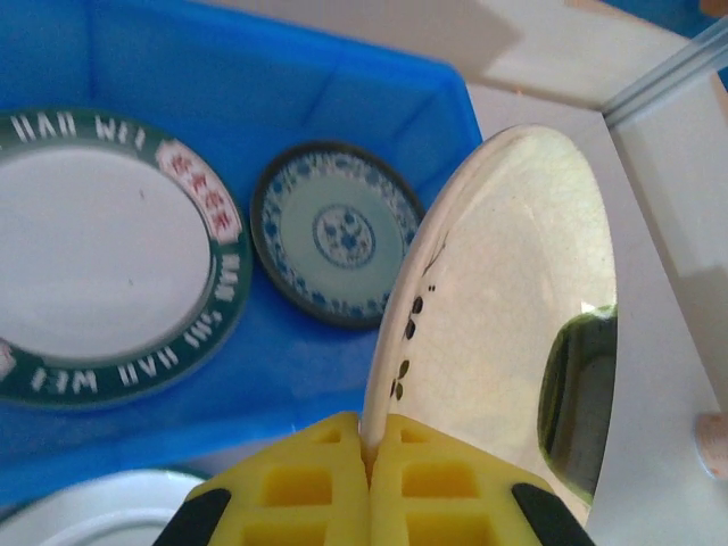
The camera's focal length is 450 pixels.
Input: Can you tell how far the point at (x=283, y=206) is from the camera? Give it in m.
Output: ~0.329 m
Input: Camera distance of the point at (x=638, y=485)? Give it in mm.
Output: ~440 mm
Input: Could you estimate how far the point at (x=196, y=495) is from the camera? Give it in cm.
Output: ~6.2 cm
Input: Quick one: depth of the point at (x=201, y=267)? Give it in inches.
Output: ~11.4 in
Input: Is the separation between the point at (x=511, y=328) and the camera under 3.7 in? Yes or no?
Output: No
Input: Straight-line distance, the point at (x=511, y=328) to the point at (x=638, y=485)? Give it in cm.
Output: ~40.9 cm
